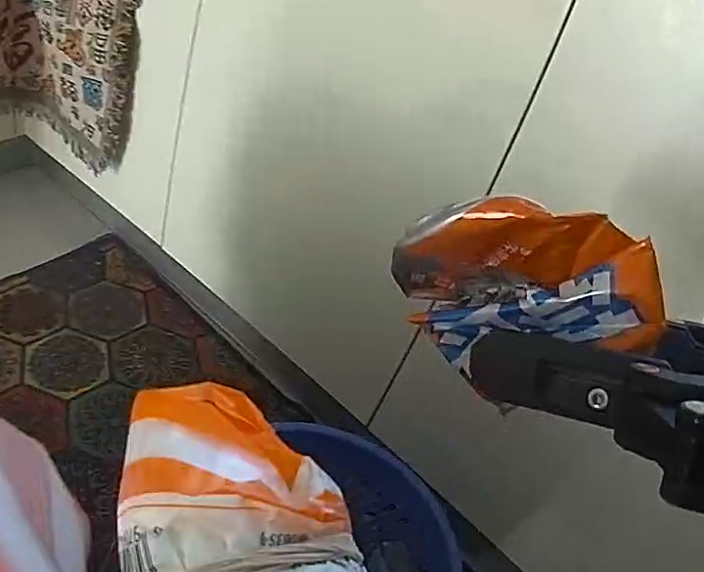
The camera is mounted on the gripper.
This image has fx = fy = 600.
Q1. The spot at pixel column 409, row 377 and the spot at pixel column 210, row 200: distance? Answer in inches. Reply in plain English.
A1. From the spot at pixel column 409, row 377 to the spot at pixel column 210, row 200 it is 13.8in.

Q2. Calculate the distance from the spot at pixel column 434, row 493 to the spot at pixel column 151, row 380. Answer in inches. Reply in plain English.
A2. The actual distance between the spot at pixel column 434, row 493 and the spot at pixel column 151, row 380 is close to 16.6in.

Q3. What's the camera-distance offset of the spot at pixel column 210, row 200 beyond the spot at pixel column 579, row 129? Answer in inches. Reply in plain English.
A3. The distance from the camera to the spot at pixel column 210, row 200 minus the distance to the spot at pixel column 579, row 129 comes out to 12.5in.

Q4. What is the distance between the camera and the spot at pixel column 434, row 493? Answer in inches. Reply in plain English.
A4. The camera is separated from the spot at pixel column 434, row 493 by 27.9in.

